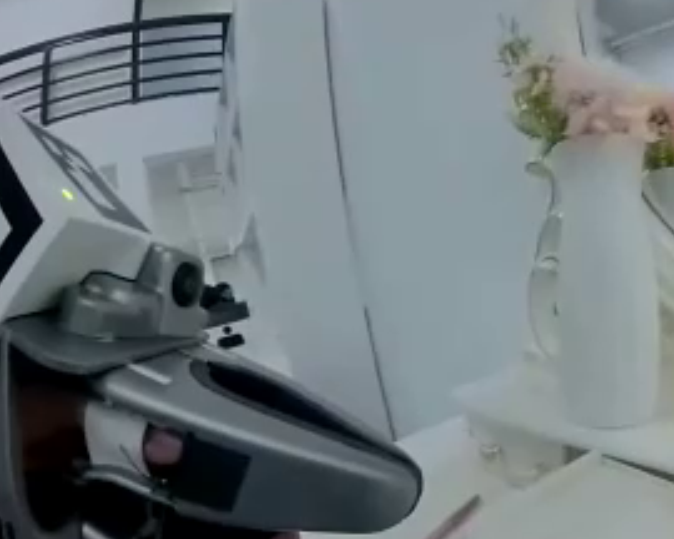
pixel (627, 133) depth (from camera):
237mm.
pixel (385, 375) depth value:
1066mm.
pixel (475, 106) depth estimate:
545mm.
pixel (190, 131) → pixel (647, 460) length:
4082mm.
